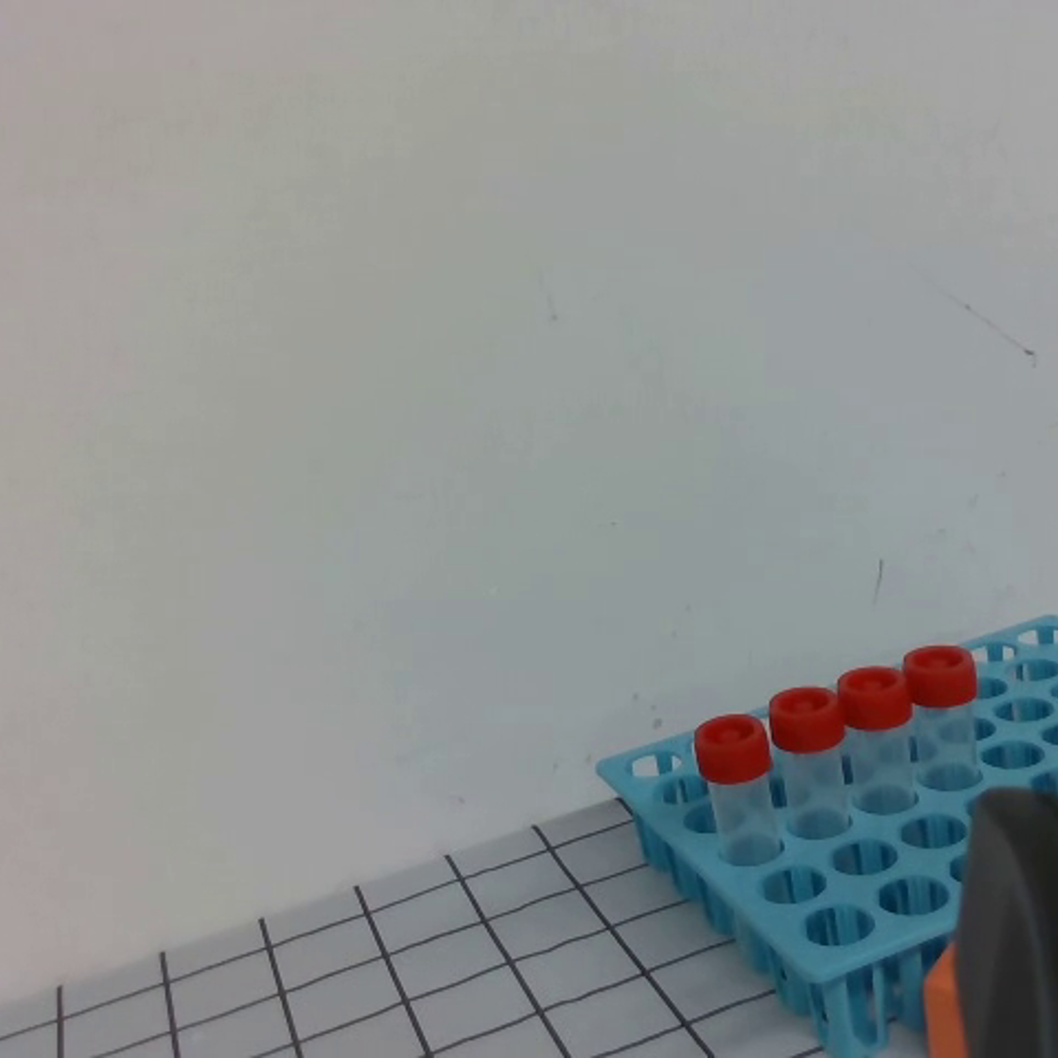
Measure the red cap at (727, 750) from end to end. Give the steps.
Actual span ~ 2.6 cm
Endpoints: (698, 756), (767, 742)
Span in the image = sqrt((767 - 698)**2 + (756 - 742)**2) = 70 px
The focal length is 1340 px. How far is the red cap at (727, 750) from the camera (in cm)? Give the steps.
Depth = focal length * actual span / span in the image = 1340 * 2.6 / 70 = 49.8 cm
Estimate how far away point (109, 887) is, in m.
0.601
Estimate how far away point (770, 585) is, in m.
0.690
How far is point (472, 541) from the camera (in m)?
0.625
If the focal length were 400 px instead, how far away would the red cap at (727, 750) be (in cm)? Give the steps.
Depth = focal length * actual span / span in the image = 400 * 2.6 / 70 = 14.9 cm
